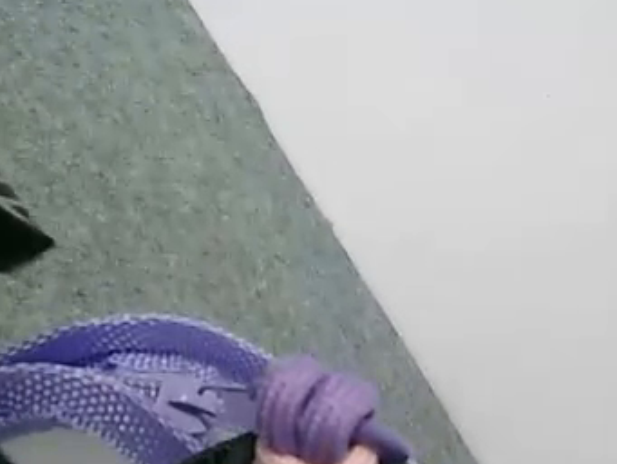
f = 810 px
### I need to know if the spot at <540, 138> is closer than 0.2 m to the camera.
no

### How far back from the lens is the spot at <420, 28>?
Estimated at 0.529 m.

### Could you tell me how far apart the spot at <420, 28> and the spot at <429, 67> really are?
Somewhere around 0.025 m.

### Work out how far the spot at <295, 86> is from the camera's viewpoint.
0.590 m from the camera.

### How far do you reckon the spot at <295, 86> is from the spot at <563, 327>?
Around 0.250 m.

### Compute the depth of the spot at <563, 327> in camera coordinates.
About 0.504 m.

